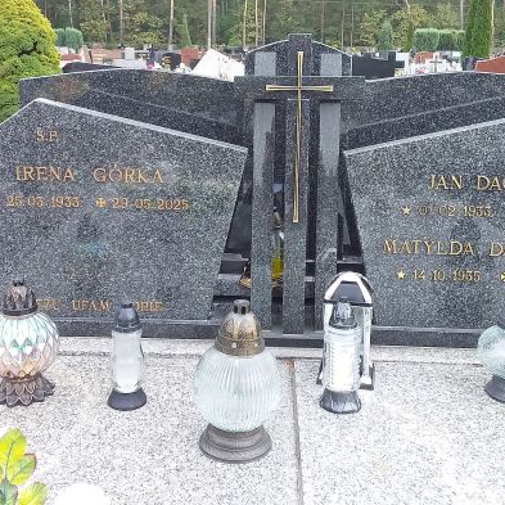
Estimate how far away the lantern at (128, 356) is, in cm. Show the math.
Opposite edges: (126, 301), (126, 411)
True size ≈ 25.9 cm
Size in the image = 411 − 301 = 110 px
Focal length ≈ 660 px
Distance from the camera = focal length × true size ÷ size in the image = 660 × 25.9 ÷ 110 = 155.4 cm
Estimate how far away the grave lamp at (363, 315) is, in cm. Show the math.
Opposite edges: (369, 281), (360, 388)
True size ≈ 26.8 cm
Size in the image = √((369 − 360)² + (388 − 281)²) = 107 px
Distance from the camera = focal length × true size ÷ size in the image = 660 × 26.8 ÷ 107 = 165.3 cm
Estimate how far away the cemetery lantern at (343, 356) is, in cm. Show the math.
Opposite edges: (342, 298), (342, 414)
True size ≈ 26.6 cm
Size in the image = 414 − 298 = 116 px
Distance from the camera = focal length × true size ÷ size in the image = 660 × 26.6 ÷ 116 = 151.3 cm
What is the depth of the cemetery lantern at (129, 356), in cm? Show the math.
Opposite edges: (126, 301), (126, 411)
True size ≈ 25.9 cm
Size in the image = 411 − 301 = 110 px
Distance from the camera = focal length × true size ÷ size in the image = 660 × 25.9 ÷ 110 = 155.4 cm
